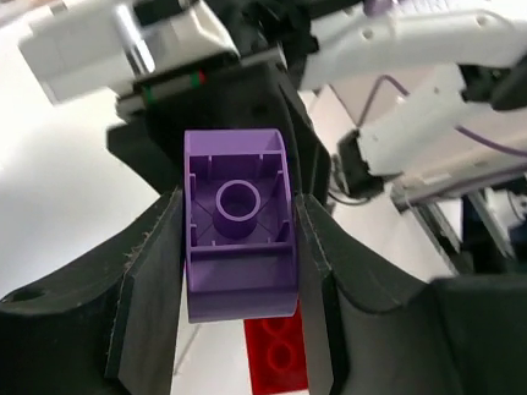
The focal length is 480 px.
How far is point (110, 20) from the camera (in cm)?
15.3
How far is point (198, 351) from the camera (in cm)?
48.2
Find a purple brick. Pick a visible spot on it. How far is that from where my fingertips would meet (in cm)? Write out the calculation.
Where the fingertips would meet: at (240, 203), depth: about 14.9 cm
Purple brick: at (242, 270), depth: about 13.6 cm
Ahead = object depth - fingertip depth = 13.6 - 14.9 = -1.3 cm
Right of the fingertips: about 0.1 cm
Down from the fingertips: about 1.8 cm
Distance = sqrt(ahead^2 + right^2 + down^2) = sqrt((-1.3)^2 + 0.1^2 + 1.8^2) = 2.2 cm
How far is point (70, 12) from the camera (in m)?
0.155
